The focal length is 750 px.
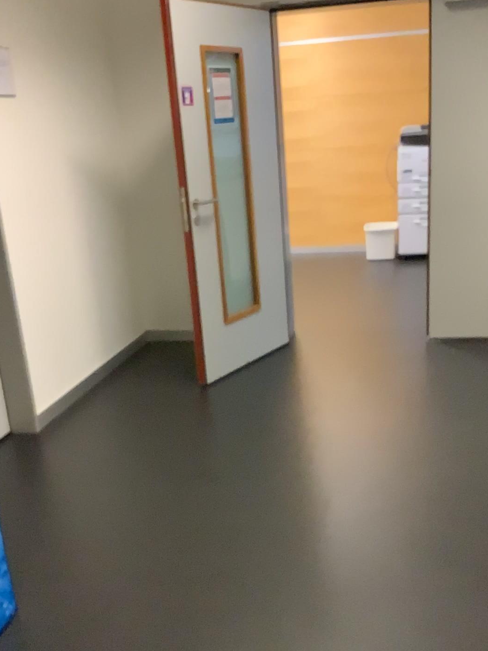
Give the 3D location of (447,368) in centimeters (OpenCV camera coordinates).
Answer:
(114, 24, 417)

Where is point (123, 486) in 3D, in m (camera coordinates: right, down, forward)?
(-0.50, 0.67, 3.07)

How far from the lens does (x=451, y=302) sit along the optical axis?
4676 millimetres

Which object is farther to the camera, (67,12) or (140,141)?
(140,141)

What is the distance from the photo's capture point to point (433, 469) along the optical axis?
297 centimetres

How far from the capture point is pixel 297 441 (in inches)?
133

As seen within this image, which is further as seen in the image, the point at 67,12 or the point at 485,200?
the point at 485,200

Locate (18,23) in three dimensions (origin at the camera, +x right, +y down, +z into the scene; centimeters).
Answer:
(-107, -143, 365)

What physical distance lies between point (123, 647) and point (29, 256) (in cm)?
215

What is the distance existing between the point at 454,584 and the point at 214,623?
2.41ft

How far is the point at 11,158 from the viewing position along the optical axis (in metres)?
3.55

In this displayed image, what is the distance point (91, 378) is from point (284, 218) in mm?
1597

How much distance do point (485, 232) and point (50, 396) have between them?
2725mm

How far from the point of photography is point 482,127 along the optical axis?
4397 mm

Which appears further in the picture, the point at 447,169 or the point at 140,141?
the point at 140,141

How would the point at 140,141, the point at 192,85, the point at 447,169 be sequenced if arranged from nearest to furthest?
the point at 192,85
the point at 447,169
the point at 140,141

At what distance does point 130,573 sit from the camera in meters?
2.44

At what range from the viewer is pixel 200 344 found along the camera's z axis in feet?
13.7

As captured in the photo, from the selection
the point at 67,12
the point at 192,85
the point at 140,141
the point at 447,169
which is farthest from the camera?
the point at 140,141

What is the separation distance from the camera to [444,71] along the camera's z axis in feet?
14.2

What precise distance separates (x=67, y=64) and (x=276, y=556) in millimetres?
2968

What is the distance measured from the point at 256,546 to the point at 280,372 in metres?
1.87

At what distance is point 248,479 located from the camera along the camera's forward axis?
3048mm
